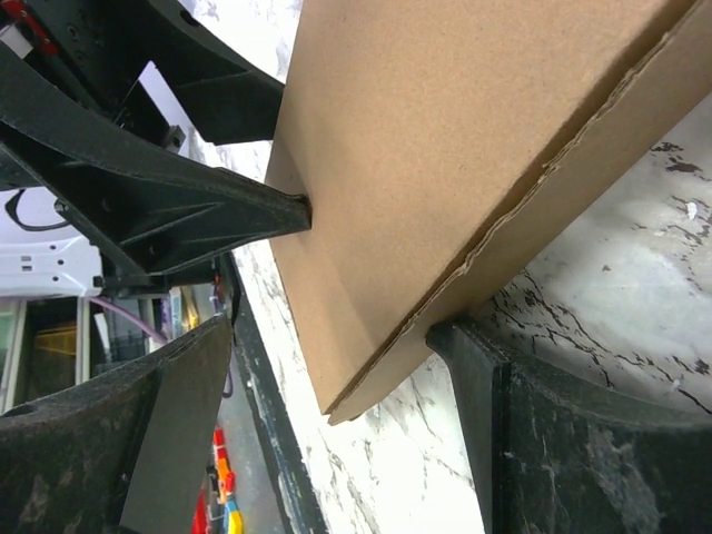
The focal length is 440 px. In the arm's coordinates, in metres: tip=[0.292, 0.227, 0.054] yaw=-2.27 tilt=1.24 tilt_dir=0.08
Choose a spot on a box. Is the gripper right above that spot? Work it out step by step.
Box: at (451, 130)
Spot straight below the gripper: (363, 319)
Offset right in the picture ≈ 0.048 m
Offset up in the picture ≈ 0.057 m
Picture right, in the arm's axes = (cos(yaw), sin(yaw)) = (cos(-2.27), sin(-2.27)) = (-0.644, -0.765)
Picture up, in the arm's axes = (-sin(yaw), cos(yaw)) = (0.765, -0.644)
Move = offset right × picture right + offset up × picture up = 0.048 × (-0.644, -0.765) + 0.057 × (0.765, -0.644) = (0.013, -0.073) m
New position = tip + move = (0.292, 0.227) + (0.013, -0.073) = (0.305, 0.154) m
Distance to move = √(0.013² + (-0.073)²) = 0.074 m
Lined up (within 0.02 m)? 0.074 ≥ 0.02, so no
